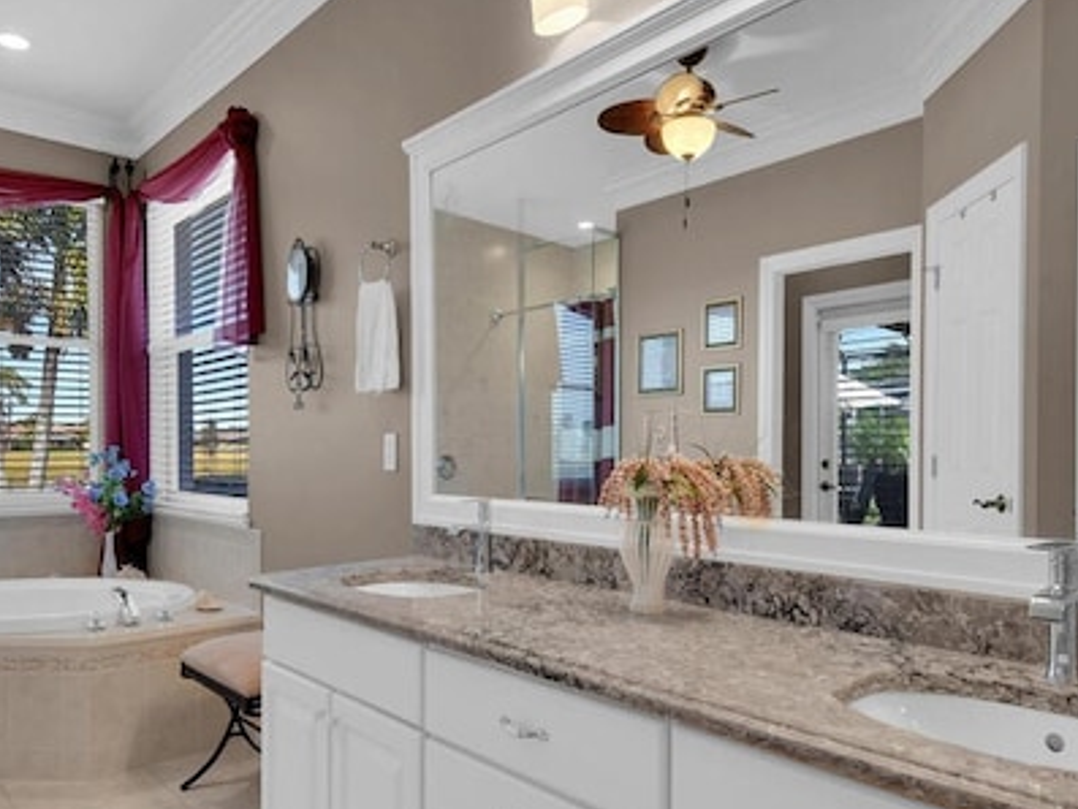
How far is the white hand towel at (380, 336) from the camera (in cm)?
263.7
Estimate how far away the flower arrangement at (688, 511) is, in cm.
164.6
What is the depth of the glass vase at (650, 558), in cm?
166.2
